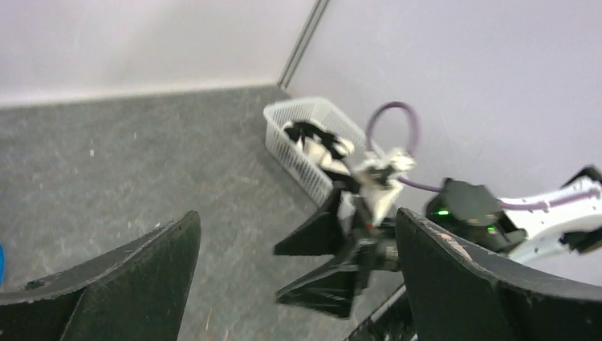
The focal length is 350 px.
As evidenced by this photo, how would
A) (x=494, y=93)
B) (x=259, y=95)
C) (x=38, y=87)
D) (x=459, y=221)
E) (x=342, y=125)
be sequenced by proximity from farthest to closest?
(x=259, y=95) > (x=342, y=125) > (x=494, y=93) > (x=38, y=87) > (x=459, y=221)

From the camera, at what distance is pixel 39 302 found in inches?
2.27

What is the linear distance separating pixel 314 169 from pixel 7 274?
0.541 meters

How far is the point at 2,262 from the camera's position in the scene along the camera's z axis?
0.454 metres

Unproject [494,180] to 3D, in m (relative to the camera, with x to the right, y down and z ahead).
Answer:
(0.458, 0.023, 0.819)

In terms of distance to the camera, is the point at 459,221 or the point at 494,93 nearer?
the point at 459,221

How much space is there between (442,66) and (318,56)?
15.53 inches

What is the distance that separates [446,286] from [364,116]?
955 millimetres

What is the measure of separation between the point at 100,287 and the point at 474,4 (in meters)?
0.903

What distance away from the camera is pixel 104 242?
1.828ft

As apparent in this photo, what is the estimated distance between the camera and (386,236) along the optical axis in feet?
1.107

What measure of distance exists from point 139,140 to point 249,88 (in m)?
0.420

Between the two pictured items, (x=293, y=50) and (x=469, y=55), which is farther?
(x=293, y=50)

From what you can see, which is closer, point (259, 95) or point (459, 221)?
point (459, 221)

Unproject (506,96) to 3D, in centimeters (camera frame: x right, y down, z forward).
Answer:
(45.3, -16.3, 76.3)

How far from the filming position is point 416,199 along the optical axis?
96.6 cm

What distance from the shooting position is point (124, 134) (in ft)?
2.389

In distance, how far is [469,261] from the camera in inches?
3.47

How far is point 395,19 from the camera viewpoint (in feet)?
2.929

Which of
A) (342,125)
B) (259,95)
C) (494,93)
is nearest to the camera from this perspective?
(494,93)

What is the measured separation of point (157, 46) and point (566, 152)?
918 millimetres

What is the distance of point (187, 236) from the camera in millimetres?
130

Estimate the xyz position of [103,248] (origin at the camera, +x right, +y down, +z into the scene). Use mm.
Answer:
(-316, 125, 551)
